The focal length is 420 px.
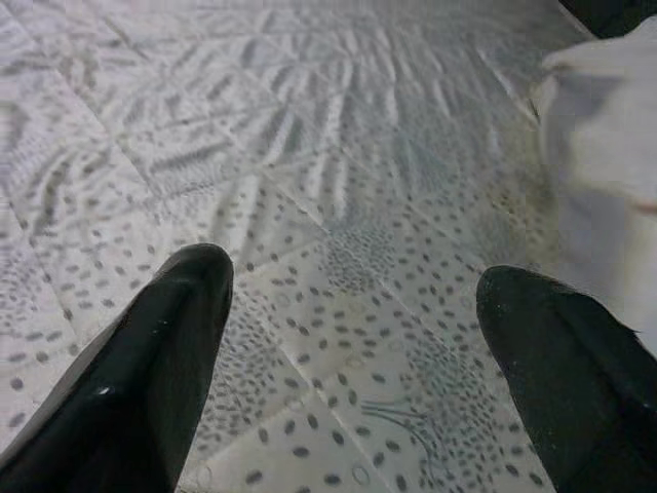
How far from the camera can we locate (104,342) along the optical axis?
2.52 inches

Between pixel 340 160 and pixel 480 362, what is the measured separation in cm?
24.1

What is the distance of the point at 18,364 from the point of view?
0.780 feet

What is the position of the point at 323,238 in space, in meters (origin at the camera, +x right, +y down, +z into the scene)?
(-0.007, -0.006, 0.351)

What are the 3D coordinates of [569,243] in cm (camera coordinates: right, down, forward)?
(23.8, -0.1, 41.8)

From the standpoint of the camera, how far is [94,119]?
0.405 m

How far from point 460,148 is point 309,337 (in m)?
0.329

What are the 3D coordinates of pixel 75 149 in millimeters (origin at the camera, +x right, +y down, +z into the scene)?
(-230, -86, 370)

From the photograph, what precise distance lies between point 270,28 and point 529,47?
1.709 feet

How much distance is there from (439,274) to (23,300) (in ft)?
0.984

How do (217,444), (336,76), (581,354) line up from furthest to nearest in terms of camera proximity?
(336,76), (217,444), (581,354)

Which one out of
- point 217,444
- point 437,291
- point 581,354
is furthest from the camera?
point 437,291

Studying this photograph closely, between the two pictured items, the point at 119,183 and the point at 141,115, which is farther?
the point at 141,115

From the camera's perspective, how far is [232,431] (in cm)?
23.4

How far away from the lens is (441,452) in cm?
24.7

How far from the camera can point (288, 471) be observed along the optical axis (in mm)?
226

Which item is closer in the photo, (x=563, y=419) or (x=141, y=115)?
(x=563, y=419)

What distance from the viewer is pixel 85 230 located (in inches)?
12.23

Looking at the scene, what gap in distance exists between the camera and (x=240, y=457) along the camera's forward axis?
226mm

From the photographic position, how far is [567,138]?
493mm

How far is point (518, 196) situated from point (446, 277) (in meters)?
0.177

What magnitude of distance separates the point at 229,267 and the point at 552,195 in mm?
468

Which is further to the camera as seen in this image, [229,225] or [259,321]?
[229,225]
